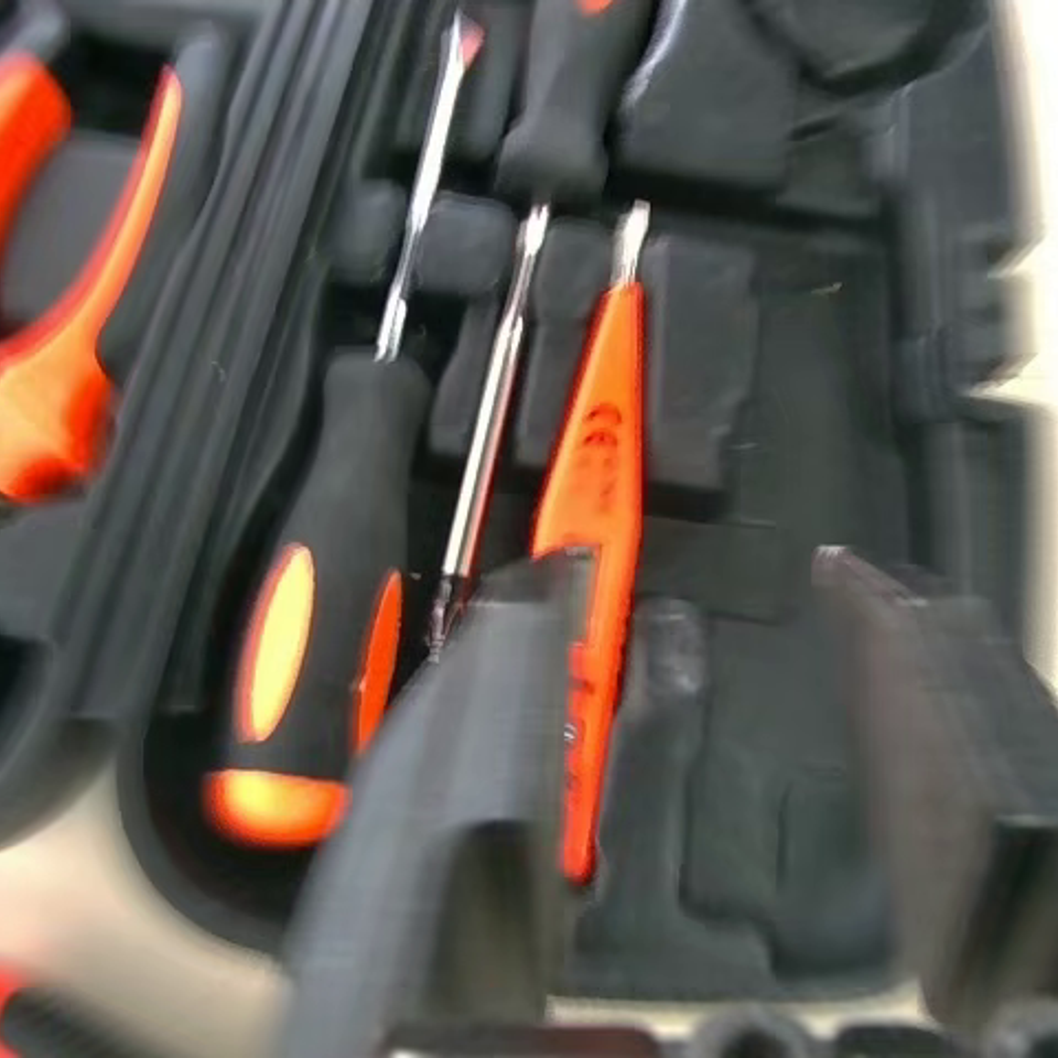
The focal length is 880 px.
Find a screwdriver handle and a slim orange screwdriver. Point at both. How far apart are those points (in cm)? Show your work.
Screwdriver handle: pixel (322, 622), depth: about 14.1 cm
Slim orange screwdriver: pixel (594, 497), depth: about 15.4 cm
Gap across the image: about 4.8 cm
Depth gap = 15.4 - 14.1 = 1.3 cm
Straight-line distance = sqrt(gap across the image^2 + depth gap^2) = sqrt(4.8^2 + 1.3^2) = 5.0 cm
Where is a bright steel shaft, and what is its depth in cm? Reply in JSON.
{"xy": [461, 38], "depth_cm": 19.3}
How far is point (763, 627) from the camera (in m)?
0.17
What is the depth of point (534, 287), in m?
0.17
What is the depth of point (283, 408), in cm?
15.5
